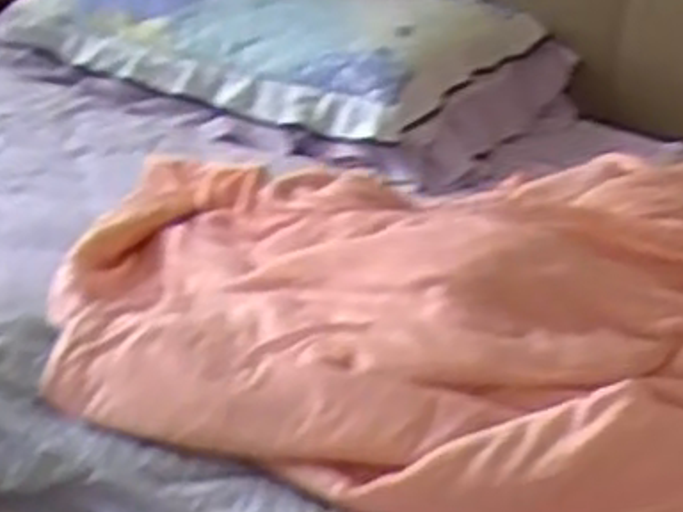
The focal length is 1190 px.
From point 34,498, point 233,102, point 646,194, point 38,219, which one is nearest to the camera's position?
point 34,498

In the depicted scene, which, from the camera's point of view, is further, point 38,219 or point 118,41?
point 118,41

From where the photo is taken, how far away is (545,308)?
999 millimetres

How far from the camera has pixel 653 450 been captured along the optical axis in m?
0.895

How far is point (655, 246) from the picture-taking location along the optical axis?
1.120 metres

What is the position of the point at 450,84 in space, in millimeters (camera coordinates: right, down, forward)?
(172, -269, 1850)

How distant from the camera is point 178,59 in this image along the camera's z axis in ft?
5.772

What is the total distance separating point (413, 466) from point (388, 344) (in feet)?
0.399

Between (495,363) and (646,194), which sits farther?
(646,194)

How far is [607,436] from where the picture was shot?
87.9 cm

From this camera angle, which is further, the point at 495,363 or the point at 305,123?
the point at 305,123

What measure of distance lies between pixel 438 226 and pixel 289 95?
684mm

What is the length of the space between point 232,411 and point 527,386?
0.759ft

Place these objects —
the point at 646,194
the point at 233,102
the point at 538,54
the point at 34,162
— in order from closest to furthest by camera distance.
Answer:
1. the point at 646,194
2. the point at 34,162
3. the point at 233,102
4. the point at 538,54

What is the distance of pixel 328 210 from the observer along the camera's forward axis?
3.966 ft

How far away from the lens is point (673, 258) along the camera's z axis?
1.109 metres

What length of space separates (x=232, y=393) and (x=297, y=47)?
909mm

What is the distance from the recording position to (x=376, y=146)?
5.354 feet

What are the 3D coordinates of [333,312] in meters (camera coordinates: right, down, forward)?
(-0.007, 0.048, 1.034)

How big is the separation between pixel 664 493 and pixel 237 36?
1.048 m

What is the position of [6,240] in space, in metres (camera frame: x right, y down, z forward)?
(-0.364, -0.017, 1.291)

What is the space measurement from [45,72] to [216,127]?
309 mm

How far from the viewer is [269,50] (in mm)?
1715
